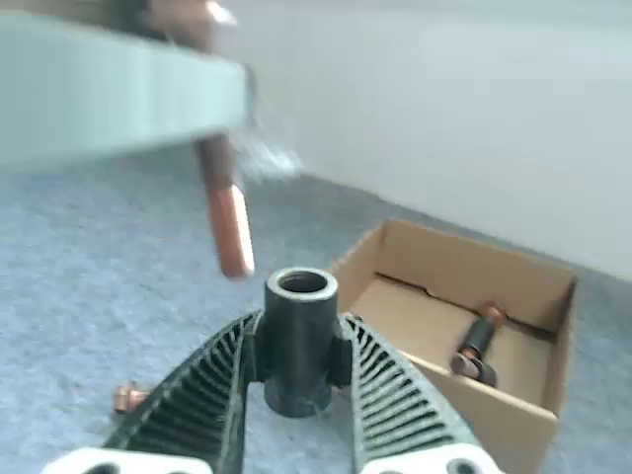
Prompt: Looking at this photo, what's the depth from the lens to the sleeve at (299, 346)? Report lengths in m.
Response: approx. 0.109 m

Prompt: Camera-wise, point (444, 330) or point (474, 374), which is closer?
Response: point (474, 374)

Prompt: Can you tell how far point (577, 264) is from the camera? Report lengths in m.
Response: approx. 0.441 m

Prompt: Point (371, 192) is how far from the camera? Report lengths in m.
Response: approx. 0.564 m

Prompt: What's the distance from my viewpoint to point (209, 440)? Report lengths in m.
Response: approx. 0.080 m

